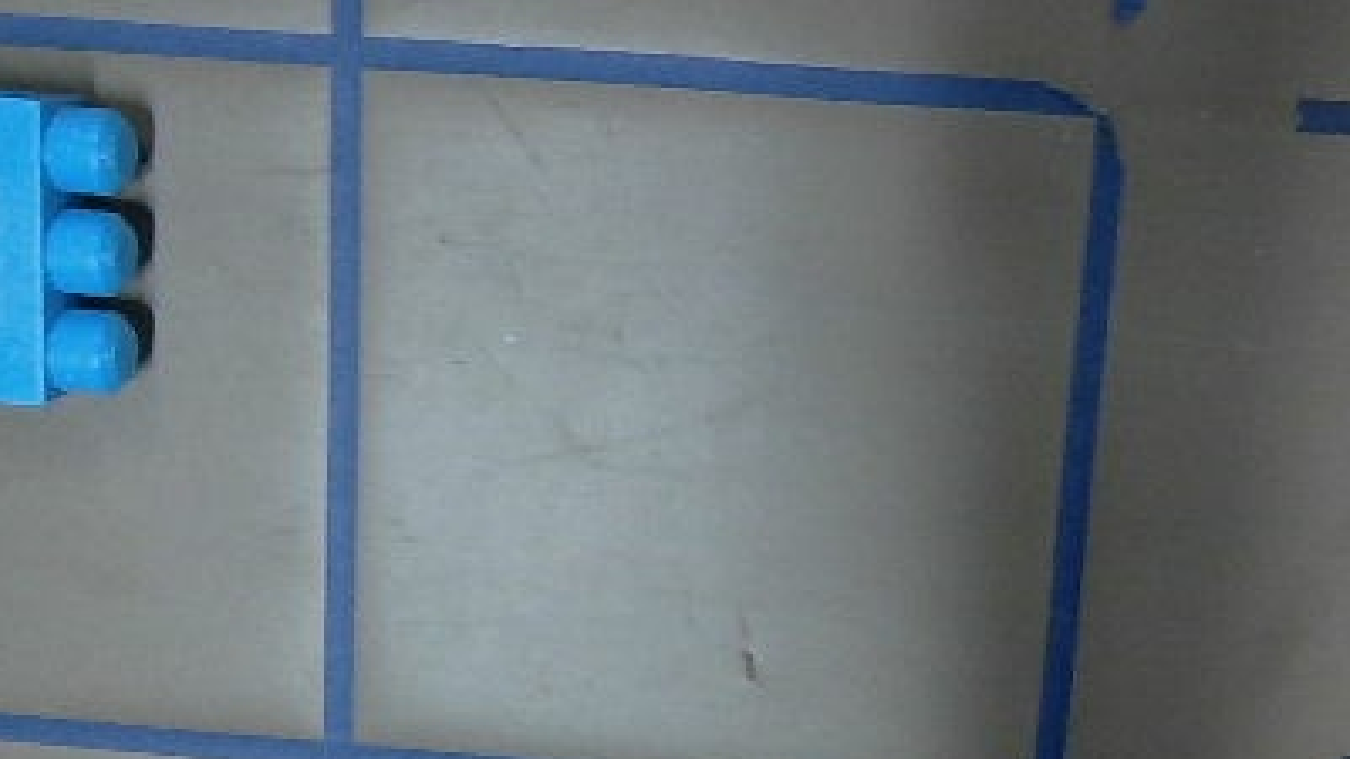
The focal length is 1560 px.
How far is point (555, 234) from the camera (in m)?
0.498
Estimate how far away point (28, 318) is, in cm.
47.9
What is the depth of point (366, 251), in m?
0.502
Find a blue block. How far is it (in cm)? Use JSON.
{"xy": [21, 244], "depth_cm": 47.5}
